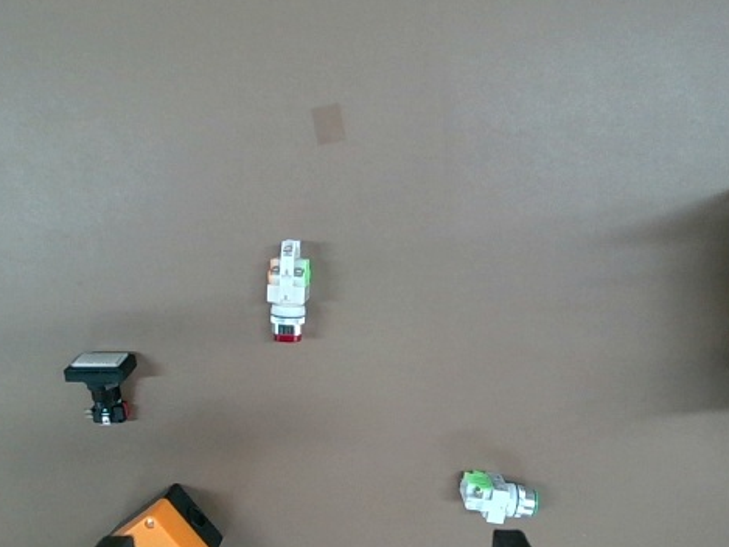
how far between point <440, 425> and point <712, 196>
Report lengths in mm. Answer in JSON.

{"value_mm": 294}

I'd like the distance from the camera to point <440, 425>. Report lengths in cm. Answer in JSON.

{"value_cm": 52.4}

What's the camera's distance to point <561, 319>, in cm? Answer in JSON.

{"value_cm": 51.2}

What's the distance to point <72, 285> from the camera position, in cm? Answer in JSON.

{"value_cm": 51.8}

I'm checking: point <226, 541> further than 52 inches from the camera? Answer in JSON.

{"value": false}

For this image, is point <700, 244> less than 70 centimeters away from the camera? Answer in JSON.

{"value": true}

